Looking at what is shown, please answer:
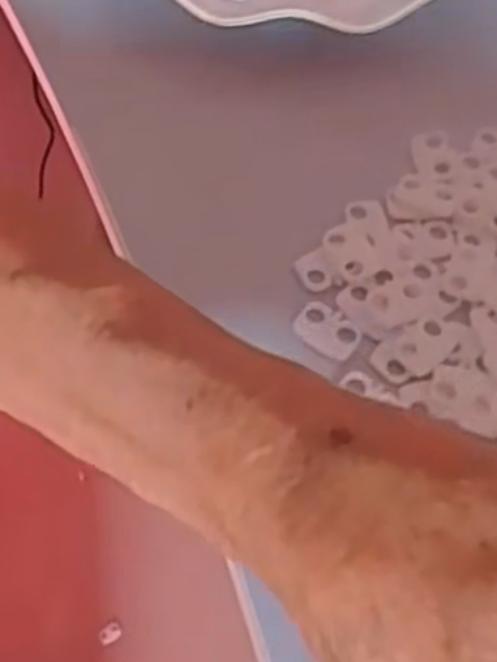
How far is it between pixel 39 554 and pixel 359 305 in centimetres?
75.9

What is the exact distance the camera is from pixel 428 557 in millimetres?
171

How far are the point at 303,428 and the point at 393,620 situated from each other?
3.6 cm

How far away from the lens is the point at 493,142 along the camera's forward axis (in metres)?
0.32

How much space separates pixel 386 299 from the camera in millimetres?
288

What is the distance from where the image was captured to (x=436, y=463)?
0.18 metres

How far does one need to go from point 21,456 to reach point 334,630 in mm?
865

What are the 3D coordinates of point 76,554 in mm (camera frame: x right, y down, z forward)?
(-161, 204, 978)

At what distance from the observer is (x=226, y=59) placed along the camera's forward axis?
12.54 inches

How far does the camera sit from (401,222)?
302 millimetres

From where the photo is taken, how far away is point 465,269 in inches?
11.64

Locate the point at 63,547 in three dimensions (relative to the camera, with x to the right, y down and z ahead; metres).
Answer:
(-0.175, 0.200, 0.984)

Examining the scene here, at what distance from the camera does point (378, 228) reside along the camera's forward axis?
11.85 inches

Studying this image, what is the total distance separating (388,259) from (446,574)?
0.448ft

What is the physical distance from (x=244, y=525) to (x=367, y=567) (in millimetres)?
26

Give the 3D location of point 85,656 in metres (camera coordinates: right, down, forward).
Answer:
(-0.146, 0.284, 0.950)

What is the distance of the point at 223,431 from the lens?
19.2cm
